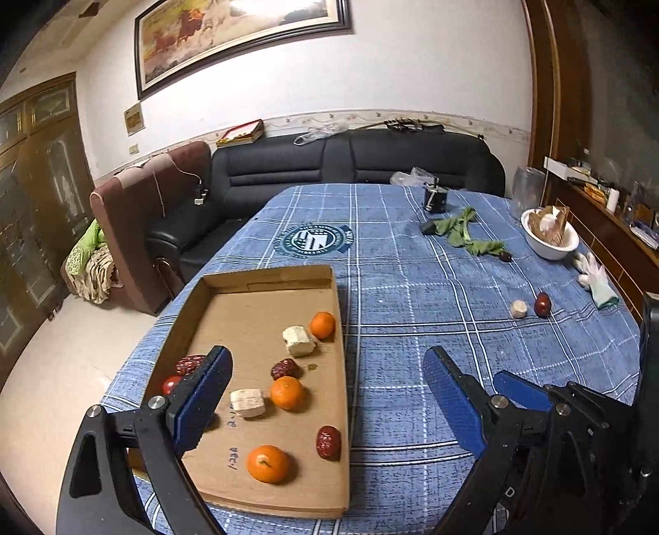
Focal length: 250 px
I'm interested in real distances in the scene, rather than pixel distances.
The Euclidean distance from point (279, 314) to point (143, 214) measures 139 centimeters.
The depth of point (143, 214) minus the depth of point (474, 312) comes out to 86 centimeters.
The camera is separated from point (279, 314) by 33 centimeters.
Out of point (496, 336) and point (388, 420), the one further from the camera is point (496, 336).
